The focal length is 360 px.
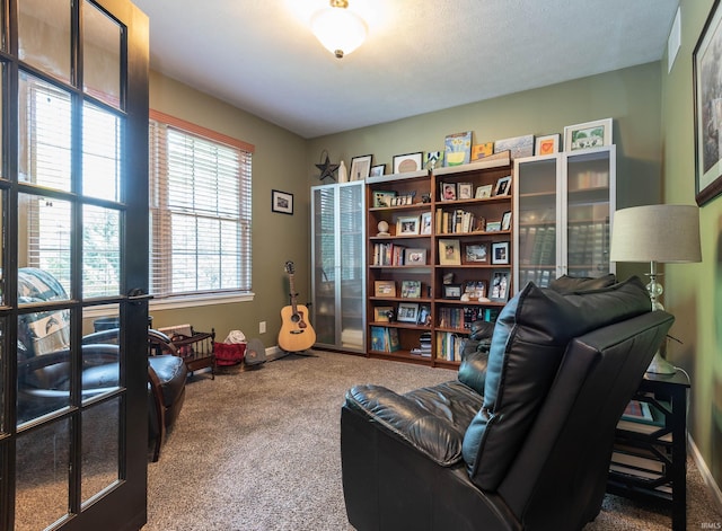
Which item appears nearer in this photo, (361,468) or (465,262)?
(361,468)

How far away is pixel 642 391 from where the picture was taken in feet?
4.78

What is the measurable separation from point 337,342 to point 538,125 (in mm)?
3022

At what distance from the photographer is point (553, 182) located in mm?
3072

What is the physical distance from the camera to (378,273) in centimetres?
416

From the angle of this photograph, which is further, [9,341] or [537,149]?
[537,149]

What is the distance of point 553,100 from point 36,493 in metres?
4.12

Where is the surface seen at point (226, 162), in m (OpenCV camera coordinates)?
(-1.37, -1.04, 3.64)

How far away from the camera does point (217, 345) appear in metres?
3.29

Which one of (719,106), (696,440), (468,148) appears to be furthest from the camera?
(468,148)

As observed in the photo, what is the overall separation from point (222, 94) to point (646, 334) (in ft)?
12.1

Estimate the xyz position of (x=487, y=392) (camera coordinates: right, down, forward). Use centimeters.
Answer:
(33, 33, 94)

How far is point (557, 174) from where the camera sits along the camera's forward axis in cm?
301

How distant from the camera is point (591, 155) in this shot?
2.90 m

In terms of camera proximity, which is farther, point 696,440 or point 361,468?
point 696,440

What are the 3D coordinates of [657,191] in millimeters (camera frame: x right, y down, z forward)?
(2397, -603, 2906)

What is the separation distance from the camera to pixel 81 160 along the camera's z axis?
1180 mm

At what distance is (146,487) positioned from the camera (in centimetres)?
141

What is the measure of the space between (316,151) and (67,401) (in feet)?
13.1

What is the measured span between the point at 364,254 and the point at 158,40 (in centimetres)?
256

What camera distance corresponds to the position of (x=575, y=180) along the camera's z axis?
299 centimetres

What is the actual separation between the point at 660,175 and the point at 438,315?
219 cm

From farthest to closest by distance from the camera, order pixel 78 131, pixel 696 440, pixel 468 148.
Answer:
pixel 468 148 > pixel 696 440 > pixel 78 131
